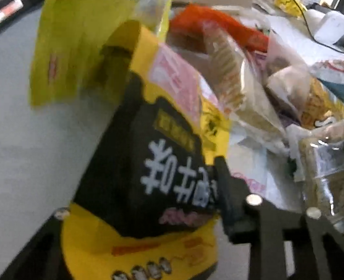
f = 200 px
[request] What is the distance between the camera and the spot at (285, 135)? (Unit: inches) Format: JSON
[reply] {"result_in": 6.0}
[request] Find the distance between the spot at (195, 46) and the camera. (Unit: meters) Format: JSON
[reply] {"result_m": 0.199}
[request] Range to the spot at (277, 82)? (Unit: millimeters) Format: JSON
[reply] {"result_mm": 171}
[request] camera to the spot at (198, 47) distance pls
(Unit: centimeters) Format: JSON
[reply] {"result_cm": 19.9}
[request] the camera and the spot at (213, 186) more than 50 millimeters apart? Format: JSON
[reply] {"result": true}
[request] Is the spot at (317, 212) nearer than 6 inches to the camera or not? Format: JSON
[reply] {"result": true}
